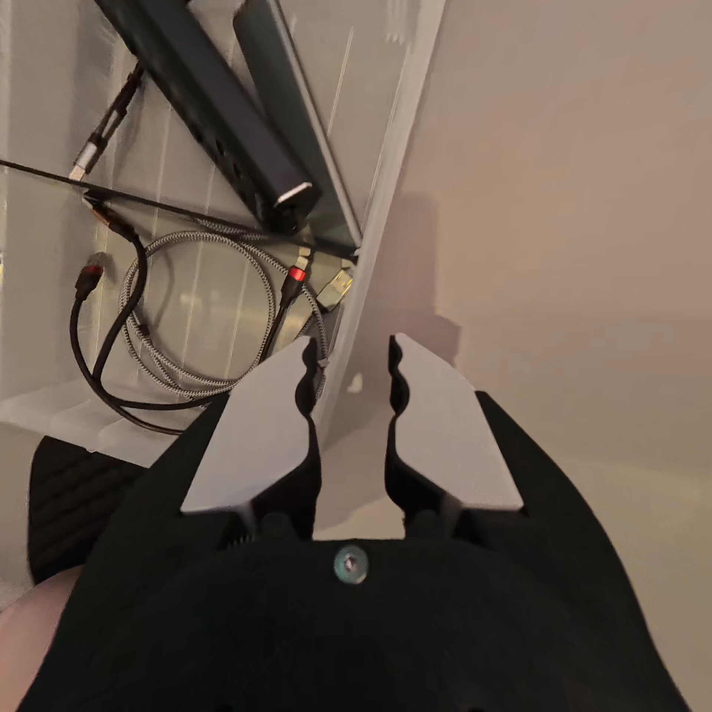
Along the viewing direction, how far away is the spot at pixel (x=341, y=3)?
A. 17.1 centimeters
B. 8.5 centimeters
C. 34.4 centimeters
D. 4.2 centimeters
A

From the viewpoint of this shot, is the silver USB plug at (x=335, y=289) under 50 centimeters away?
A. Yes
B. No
A

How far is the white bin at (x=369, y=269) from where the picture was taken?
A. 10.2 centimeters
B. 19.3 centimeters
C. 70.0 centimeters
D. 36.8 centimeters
B

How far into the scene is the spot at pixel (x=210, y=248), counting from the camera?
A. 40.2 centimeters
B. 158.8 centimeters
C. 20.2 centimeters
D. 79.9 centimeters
C

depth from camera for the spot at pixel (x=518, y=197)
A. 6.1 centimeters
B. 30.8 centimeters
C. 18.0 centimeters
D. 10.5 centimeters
C

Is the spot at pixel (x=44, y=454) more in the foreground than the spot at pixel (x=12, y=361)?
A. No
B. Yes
A

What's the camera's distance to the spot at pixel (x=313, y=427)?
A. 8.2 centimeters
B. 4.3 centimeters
A

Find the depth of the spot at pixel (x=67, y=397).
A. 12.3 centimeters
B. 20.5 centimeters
B

